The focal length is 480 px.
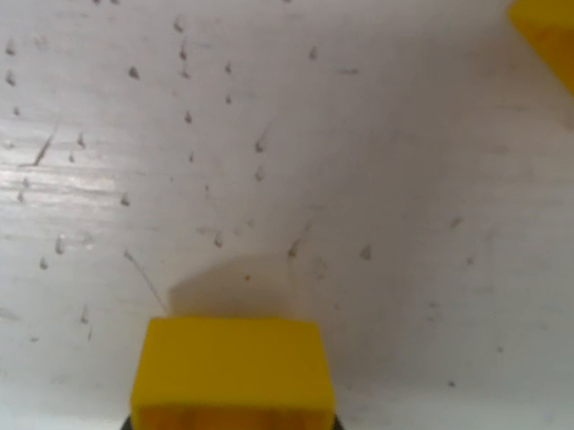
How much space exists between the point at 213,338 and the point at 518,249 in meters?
0.059

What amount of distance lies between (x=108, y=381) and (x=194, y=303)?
27mm

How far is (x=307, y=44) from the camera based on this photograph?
0.077 m

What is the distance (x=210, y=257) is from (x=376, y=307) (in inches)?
1.35

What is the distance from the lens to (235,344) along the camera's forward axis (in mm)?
87

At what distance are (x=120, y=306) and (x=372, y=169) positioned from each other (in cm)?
5.5

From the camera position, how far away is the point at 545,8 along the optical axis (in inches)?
2.77

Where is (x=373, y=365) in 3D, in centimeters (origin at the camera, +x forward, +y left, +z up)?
(10.6, -1.7, -2.8)

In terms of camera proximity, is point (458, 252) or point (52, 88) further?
point (458, 252)

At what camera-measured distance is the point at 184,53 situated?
7.6 cm

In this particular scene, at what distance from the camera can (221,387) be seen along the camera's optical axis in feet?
0.261

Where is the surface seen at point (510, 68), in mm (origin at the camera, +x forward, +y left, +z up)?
(82, -36, 23)

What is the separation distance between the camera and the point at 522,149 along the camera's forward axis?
0.290 feet

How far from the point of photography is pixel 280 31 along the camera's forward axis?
0.076 m

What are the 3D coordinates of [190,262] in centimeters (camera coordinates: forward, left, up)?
(9.3, 1.9, -0.8)

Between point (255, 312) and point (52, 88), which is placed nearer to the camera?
point (52, 88)

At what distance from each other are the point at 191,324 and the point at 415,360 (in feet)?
0.156

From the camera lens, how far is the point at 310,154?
0.279 feet

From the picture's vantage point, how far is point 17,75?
0.075 metres

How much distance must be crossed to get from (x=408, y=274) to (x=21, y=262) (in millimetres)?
75
